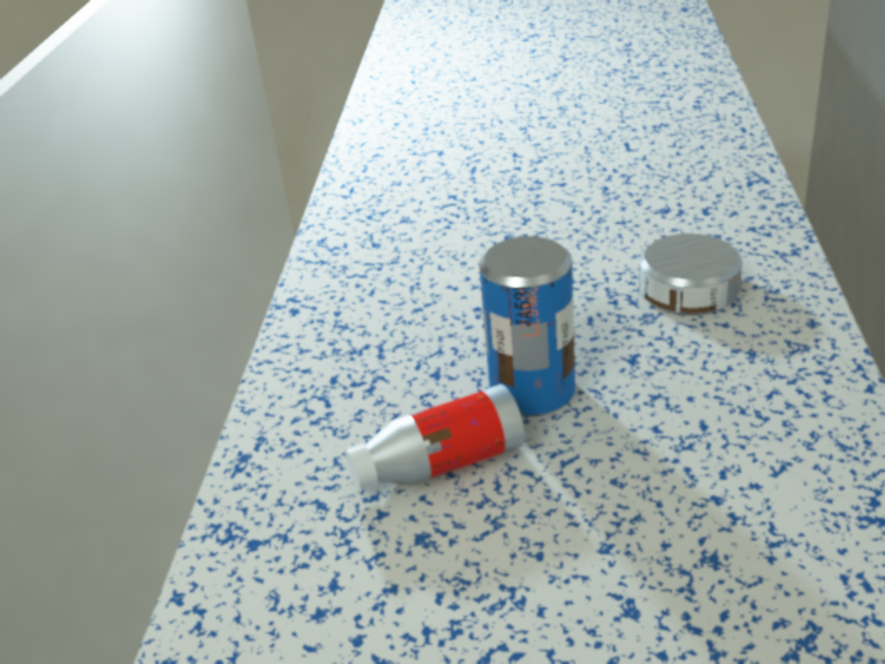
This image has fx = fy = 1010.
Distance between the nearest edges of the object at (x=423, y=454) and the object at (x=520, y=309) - 0.010 meters
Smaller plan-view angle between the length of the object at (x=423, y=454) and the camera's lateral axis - 22 degrees
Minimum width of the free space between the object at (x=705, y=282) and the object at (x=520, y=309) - 0.116 meters
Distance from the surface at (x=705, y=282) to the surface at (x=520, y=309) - 0.206 meters
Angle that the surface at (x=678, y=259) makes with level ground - 0 degrees
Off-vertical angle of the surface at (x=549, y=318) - 0 degrees
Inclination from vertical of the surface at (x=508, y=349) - 0 degrees
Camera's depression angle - 35 degrees
